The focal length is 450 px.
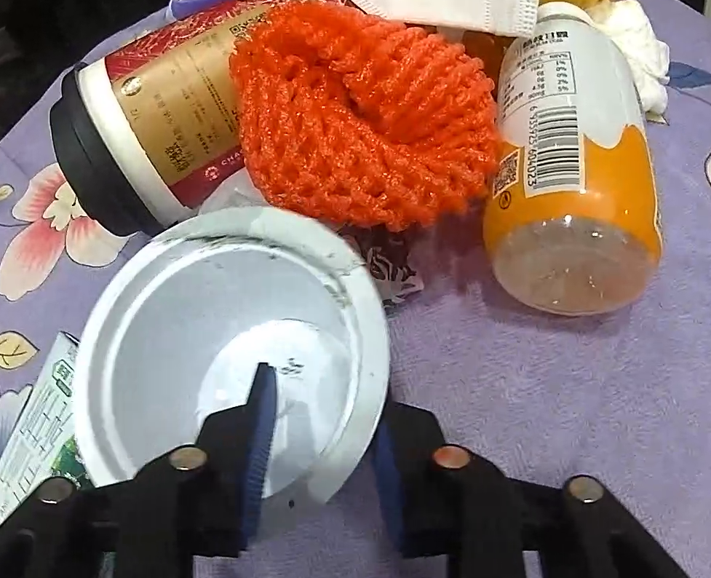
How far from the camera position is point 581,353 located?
0.141 meters

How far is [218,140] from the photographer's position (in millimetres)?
156

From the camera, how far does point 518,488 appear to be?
75 millimetres

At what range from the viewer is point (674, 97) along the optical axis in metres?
0.181

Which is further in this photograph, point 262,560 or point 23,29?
point 23,29

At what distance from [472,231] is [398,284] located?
4.0 cm

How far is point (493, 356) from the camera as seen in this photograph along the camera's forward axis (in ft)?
0.489

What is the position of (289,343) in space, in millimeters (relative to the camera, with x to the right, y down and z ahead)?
(-19, 16, 130)

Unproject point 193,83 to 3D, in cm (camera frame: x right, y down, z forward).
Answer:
(-5.8, -7.4, 14.2)

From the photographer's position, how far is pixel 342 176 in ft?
0.395

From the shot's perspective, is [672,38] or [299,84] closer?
[299,84]

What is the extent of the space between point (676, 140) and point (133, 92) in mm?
242

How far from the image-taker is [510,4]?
0.126 metres

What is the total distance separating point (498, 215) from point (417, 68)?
50mm

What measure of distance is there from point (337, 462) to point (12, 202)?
0.358 metres

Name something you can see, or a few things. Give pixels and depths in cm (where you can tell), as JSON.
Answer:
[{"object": "green carton", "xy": [29, 457], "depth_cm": 11.6}, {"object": "red-labelled can", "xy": [167, 115], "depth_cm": 14.2}, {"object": "purple-clothed desk", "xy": [575, 464], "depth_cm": 12.4}, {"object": "yogurt cup", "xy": [233, 355], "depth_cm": 13.5}, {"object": "orange bottle", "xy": [575, 188], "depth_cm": 10.5}, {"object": "orange foam net", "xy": [364, 115]}]

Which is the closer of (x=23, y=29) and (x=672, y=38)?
(x=672, y=38)

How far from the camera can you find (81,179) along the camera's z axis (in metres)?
0.142
